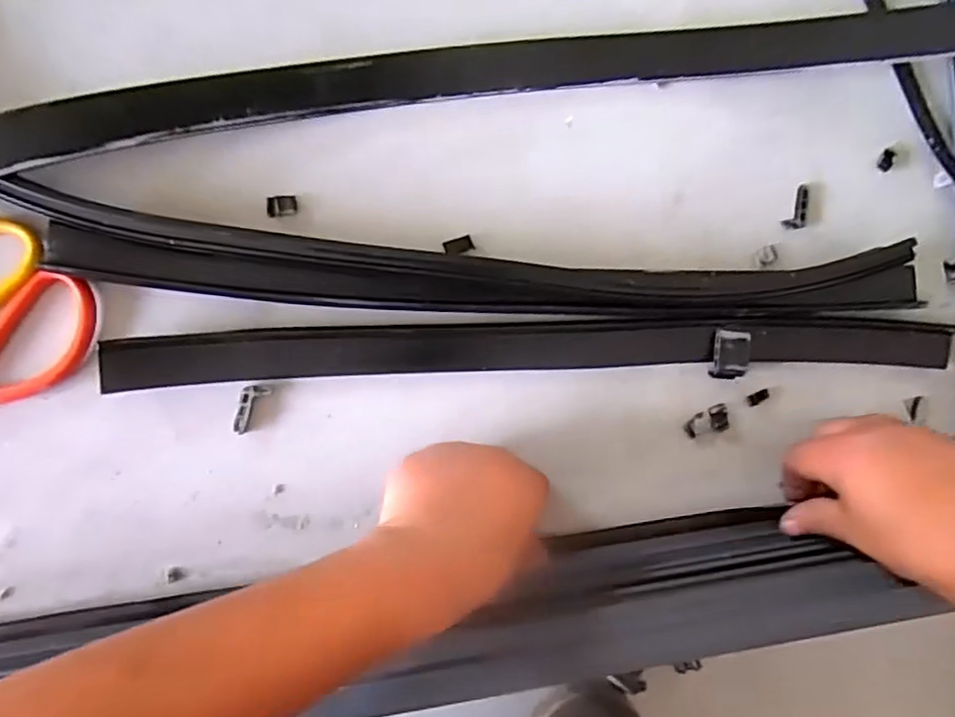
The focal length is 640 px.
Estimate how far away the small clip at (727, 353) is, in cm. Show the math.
Edge pixels: (728, 329), (728, 379)
Physical span ~ 3.2 cm
Span in the image = 379 - 329 = 50 px
Depth = focal length * physical span / span in the image = 640 * 3.2 / 50 = 41.0 cm
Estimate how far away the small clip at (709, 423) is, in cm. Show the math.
Edge pixels: (682, 426), (729, 416)
Physical span ~ 3.1 cm
Span in the image = sqrt((729 - 682)**2 + (426 - 416)**2) = 48 px
Depth = focal length * physical span / span in the image = 640 * 3.1 / 48 = 41.3 cm
